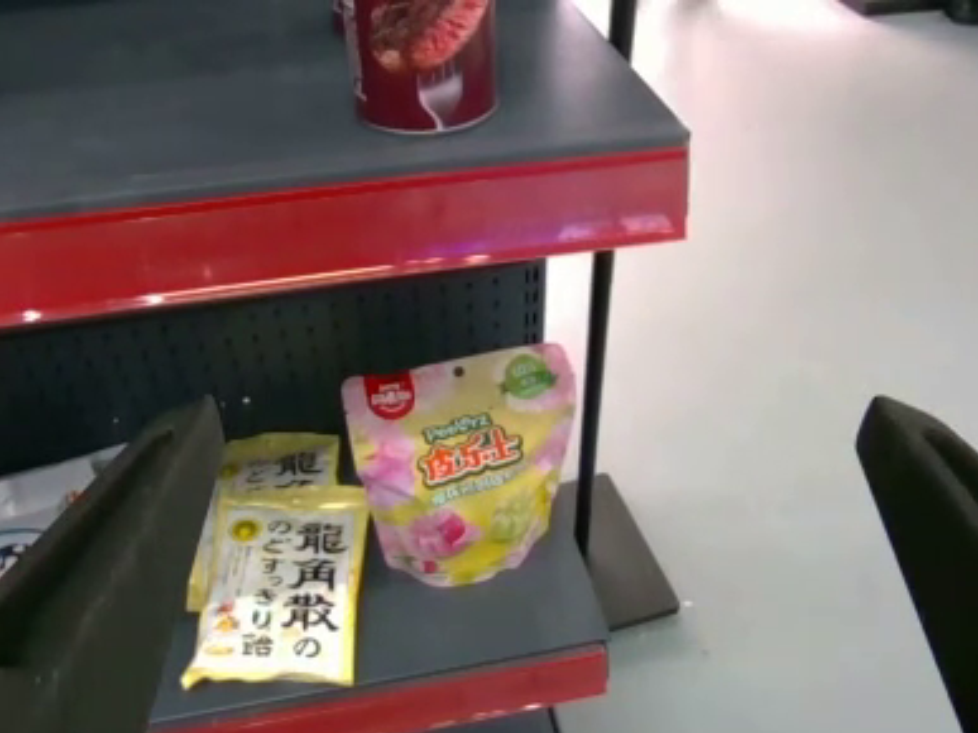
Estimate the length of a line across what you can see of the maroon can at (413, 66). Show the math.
Actual size ≈ 6.1 cm
Opposite edges: (352, 66), (494, 66)
Size in the image = 494 - 352 = 142 px
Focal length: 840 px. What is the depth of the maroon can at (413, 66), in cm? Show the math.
Depth = focal length × actual size / size in the image = 840 × 6.1 / 142 = 36.1 cm
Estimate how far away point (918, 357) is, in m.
1.781
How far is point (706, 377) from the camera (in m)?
1.720
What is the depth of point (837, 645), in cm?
127.4
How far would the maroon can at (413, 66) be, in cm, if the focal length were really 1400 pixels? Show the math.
Depth = focal length × actual size / size in the image = 1400 × 6.1 / 142 = 60.1 cm
